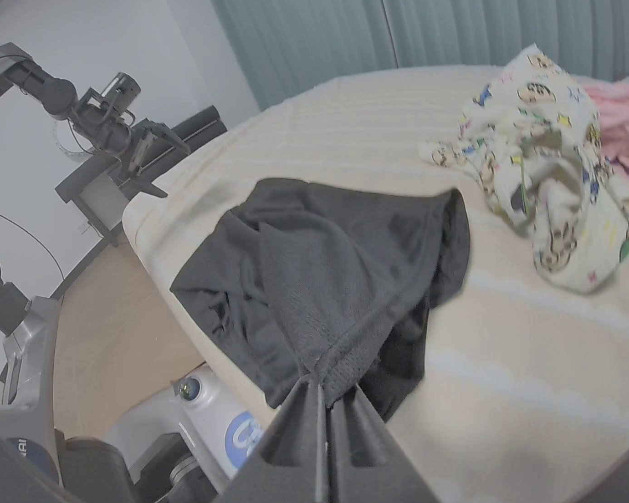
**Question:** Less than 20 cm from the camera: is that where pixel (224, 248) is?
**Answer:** No

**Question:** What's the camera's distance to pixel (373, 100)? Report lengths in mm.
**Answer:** 640 mm

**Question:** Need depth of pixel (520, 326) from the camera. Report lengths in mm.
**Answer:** 128 mm

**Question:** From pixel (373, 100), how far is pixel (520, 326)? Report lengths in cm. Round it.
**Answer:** 73 cm

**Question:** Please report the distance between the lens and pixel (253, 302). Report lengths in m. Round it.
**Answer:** 0.20 m

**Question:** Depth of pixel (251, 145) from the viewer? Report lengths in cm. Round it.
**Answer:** 65 cm

